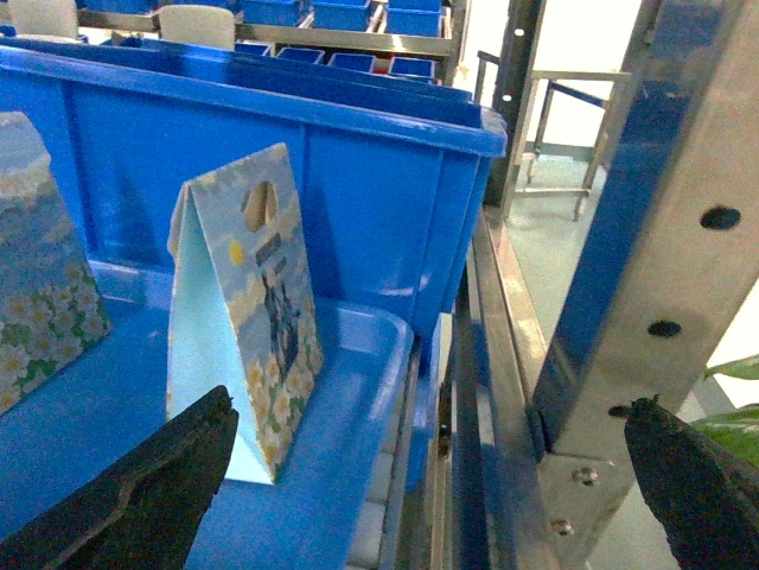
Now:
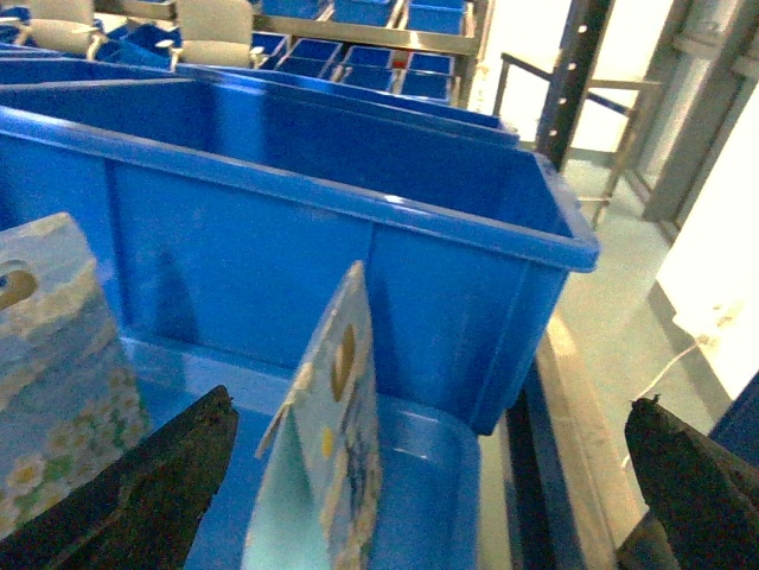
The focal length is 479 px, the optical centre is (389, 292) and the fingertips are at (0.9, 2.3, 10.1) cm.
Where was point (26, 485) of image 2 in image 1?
out of view
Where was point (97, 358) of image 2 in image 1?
[55, 248]
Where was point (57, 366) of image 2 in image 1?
[14, 243]
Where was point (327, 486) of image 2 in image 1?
[237, 289]
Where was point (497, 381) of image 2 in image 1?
[429, 275]
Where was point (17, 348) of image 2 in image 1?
out of view
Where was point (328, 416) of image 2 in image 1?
[237, 233]
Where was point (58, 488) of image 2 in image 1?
[18, 353]
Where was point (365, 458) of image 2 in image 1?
[294, 319]
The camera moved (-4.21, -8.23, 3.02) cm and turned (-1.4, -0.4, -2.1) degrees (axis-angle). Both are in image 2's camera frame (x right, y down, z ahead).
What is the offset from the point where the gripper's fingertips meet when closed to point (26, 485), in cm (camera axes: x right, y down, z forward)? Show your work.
Same point in image 1: out of view, so can't triangulate
Depth ≈ 22.9 cm
Right of the camera ≈ -17.6 cm
Down from the camera ≈ 9.3 cm
Offset = (right, down, depth) - fingertips = (-17.6, 9.3, 22.9) - (0.9, 2.3, 10.1) = (-18.5, 7.0, 12.8) cm
Between the fingers? no
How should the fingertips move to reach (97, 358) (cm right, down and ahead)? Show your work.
Same point in image 1: (55, 248)
Lens distortion: small
With the camera's turn undone = (55, 248) rotated by (1.4, 0.4, 2.1) degrees = (61, 224)
Shift in y = 224 - 358 = -134 px
Pixels from centre = 224 - 292 = -68 px
Depth = (focal length × move down - pixels from centre × move ahead) / shift = (479 × (-8.23) - (-68) × 3.02) / (-134) = (-3942.17 - (-205.36)) / (-134) = -3736.81 / (-134) = 27.9 cm
Right of the camera ≈ -17.2 cm
Down from the camera ≈ 3.9 cm
Offset = (right, down, depth) - fingertips = (-17.2, 3.9, 27.9) - (0.9, 2.3, 10.1) = (-18.1, 1.6, 17.8) cm
Between the fingers? no
